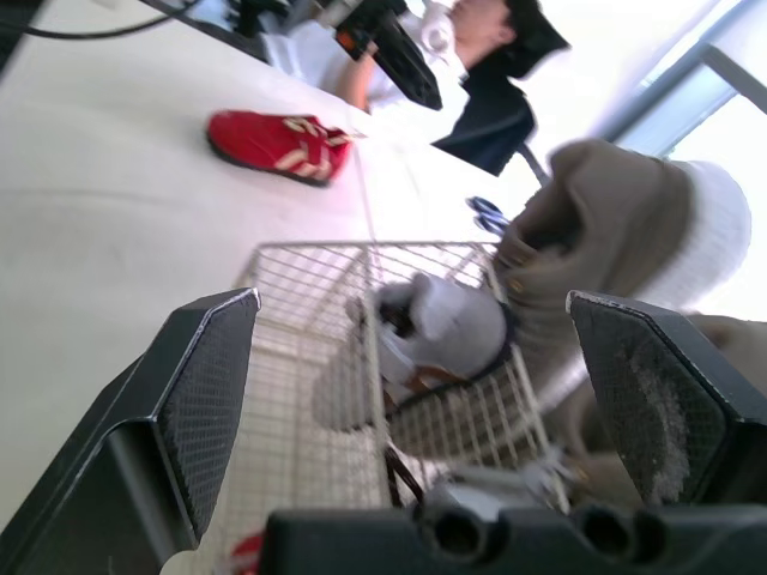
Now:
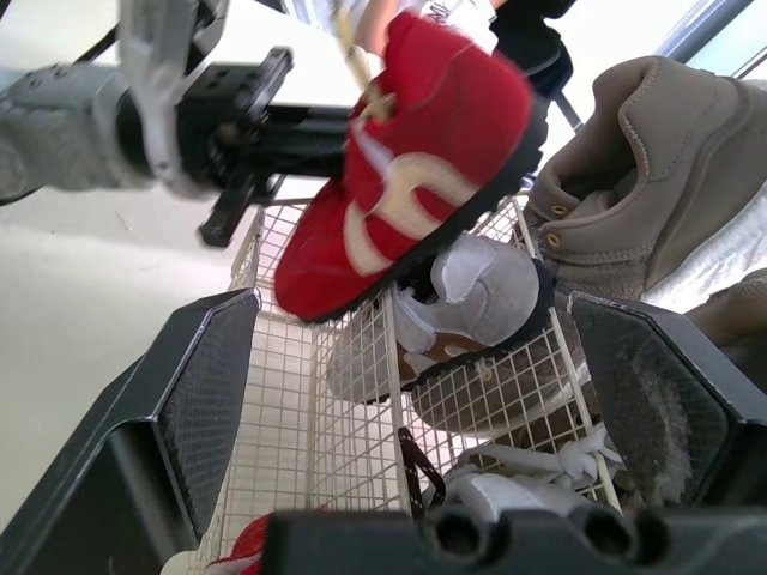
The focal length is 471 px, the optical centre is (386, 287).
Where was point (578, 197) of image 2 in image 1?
[536, 248]
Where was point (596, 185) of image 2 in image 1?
[550, 238]
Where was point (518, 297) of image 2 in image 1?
[487, 336]
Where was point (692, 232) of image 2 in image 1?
[630, 282]
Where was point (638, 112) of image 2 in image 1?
[583, 183]
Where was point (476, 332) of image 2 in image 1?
[450, 366]
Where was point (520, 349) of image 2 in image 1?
[489, 383]
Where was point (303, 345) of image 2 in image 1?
[289, 377]
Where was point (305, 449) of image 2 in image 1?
[289, 476]
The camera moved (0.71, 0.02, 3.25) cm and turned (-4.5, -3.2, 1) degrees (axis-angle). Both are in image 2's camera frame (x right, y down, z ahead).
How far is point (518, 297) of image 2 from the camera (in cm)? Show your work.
Same point in image 1: (487, 336)
Lens distortion: small
Without the rotation = (487, 336) rotated by (4.5, 3.2, -1) degrees = (515, 297)
Parallax in x = 515 - 518 = -3 px, too small to triangulate
Depth by eye ~ 22.3 cm
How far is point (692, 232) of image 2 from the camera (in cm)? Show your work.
Same point in image 1: (630, 282)
Lens distortion: small
Without the rotation = (630, 282) rotated by (4.5, 3.2, -1) degrees = (665, 239)
Parallax in x = 665 - 692 = -27 px
Pixels from centre = 665 - 386 = 279 px
Depth = (focal length * move right - pixels from centre * move ahead) / parallax = (471 * 0.71 - 279 * 3.25) / (-27) = (334.41 - 906.75) / (-27) = -572.34 / (-27) = 21.2 cm
